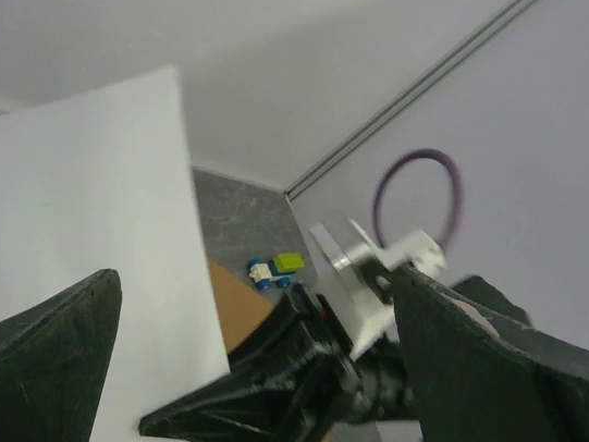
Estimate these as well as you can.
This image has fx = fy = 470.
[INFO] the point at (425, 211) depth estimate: 101.6 cm
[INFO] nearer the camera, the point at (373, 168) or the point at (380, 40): The point at (380, 40)
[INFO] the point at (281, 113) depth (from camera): 100.0 cm
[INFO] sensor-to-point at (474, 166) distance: 96.1 cm
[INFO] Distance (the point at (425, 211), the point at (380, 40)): 36.0 cm
